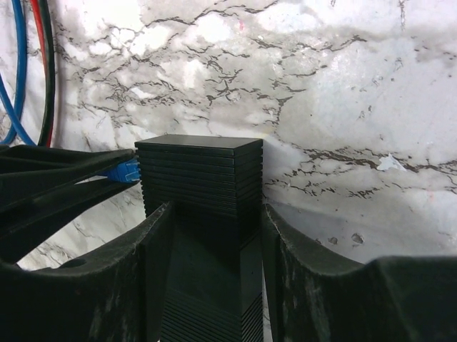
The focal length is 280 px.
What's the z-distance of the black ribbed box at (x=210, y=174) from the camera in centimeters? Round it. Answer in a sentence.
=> Along the camera's viewing axis, the black ribbed box is 13 cm out.
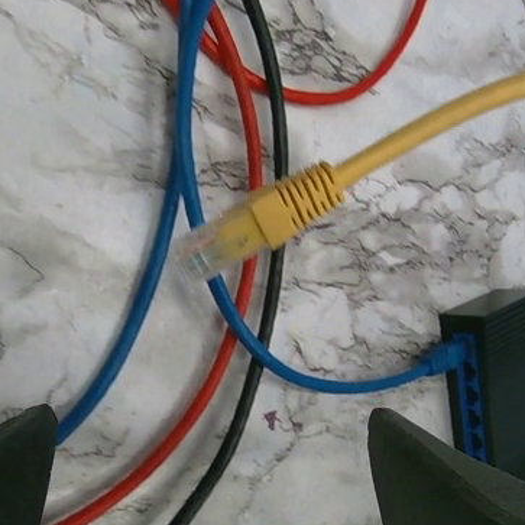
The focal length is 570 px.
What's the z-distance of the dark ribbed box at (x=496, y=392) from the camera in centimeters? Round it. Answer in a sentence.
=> Along the camera's viewing axis, the dark ribbed box is 32 cm out.
